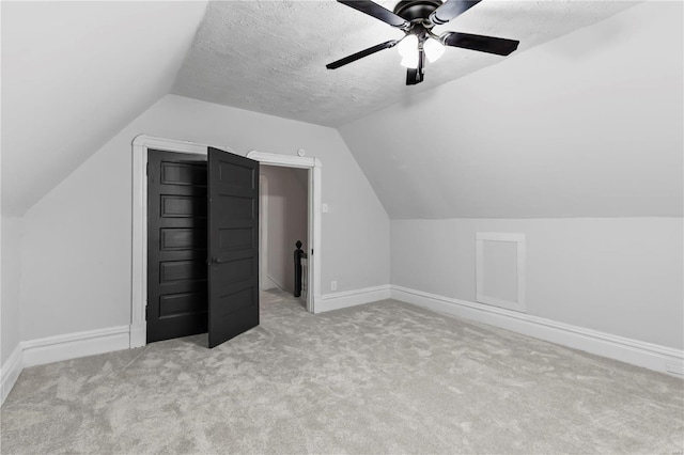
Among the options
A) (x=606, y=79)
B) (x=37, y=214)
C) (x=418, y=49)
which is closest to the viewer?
(x=418, y=49)

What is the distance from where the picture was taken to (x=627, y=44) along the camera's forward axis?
210 cm

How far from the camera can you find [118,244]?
3162 millimetres

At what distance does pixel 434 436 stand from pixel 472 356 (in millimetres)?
1281

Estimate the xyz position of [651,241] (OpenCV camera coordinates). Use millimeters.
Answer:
(2641, 123, 2777)

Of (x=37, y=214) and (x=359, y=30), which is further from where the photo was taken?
(x=37, y=214)

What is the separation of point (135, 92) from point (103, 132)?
1.79ft

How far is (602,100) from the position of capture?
241 centimetres

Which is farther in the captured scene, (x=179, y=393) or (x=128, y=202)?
(x=128, y=202)

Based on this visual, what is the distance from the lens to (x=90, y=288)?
9.98 feet

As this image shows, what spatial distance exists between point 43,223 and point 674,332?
5391 mm

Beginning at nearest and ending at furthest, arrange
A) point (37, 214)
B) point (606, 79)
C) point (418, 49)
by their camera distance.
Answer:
1. point (418, 49)
2. point (606, 79)
3. point (37, 214)

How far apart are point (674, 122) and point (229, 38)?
10.4ft

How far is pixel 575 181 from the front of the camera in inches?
117

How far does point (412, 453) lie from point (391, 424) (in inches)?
10.0

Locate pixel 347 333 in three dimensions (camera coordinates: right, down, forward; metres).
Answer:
(0.06, 1.17, 3.59)

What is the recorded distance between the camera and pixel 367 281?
4.98 meters

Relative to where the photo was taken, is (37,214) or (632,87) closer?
(632,87)

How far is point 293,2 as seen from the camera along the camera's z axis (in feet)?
6.45

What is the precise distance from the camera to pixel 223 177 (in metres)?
3.31

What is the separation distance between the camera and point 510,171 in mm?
3348

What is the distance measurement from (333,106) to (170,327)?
2.97m

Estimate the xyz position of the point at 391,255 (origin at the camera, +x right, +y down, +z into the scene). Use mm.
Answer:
(801, 457, 5246)
